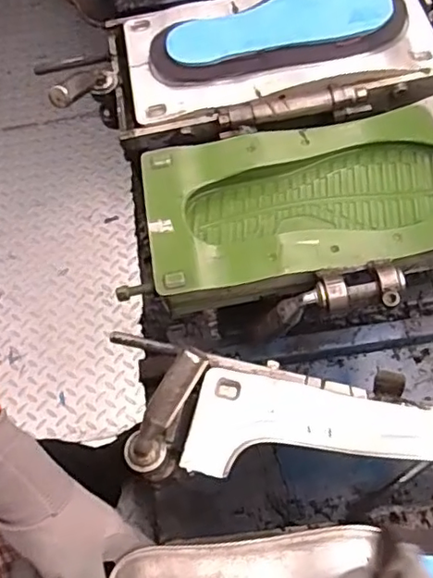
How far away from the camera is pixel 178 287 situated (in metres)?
0.541

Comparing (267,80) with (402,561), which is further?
(267,80)

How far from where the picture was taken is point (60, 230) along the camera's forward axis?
5.123 ft

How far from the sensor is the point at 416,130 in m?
0.584

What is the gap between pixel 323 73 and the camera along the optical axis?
1.992 ft

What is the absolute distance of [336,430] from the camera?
48.2 cm

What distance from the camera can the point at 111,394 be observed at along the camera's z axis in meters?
1.363

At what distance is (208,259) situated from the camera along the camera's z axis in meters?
0.554

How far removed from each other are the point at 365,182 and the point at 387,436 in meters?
0.268

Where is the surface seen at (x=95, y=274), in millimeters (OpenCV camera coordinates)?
(-306, -42, 1495)

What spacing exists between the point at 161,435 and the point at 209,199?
25.1cm

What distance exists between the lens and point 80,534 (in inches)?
16.18

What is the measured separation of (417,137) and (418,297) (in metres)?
0.189

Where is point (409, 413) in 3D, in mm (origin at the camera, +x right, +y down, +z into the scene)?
(160, 102, 478)

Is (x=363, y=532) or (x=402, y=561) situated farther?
(x=363, y=532)

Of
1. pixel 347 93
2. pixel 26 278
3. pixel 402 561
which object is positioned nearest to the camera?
pixel 402 561

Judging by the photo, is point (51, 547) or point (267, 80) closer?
point (51, 547)

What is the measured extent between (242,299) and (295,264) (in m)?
0.068

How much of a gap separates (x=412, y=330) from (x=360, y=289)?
167mm

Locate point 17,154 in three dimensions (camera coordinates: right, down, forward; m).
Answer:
(-0.571, -0.391, 1.673)

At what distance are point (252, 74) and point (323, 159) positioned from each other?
0.405 ft

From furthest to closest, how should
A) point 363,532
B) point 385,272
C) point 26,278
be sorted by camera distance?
point 26,278 → point 385,272 → point 363,532

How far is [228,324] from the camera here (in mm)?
697
